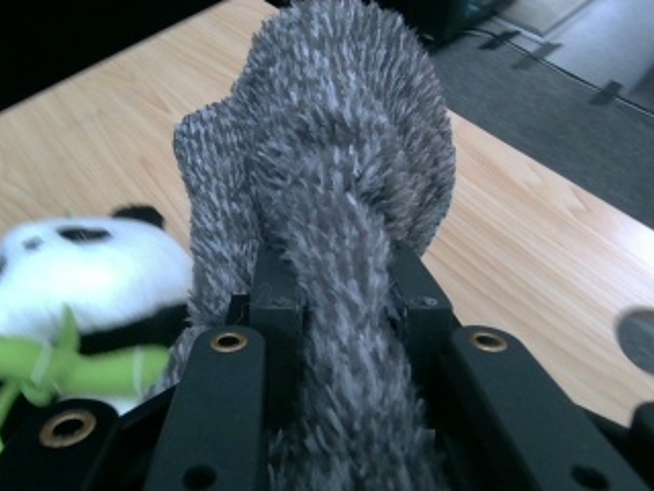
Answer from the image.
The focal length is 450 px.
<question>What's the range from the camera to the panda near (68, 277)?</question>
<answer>20.9 centimetres</answer>
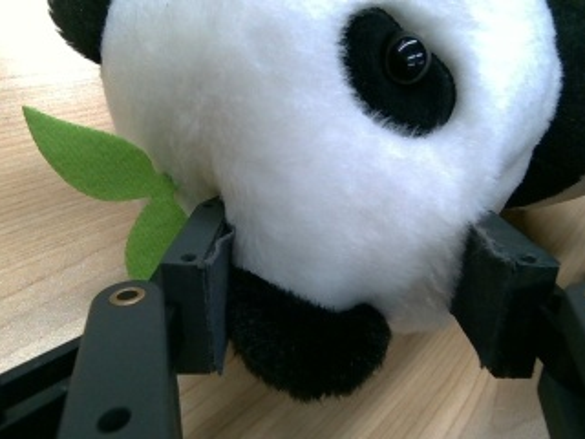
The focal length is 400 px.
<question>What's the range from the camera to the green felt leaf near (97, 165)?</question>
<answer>11.5 centimetres</answer>
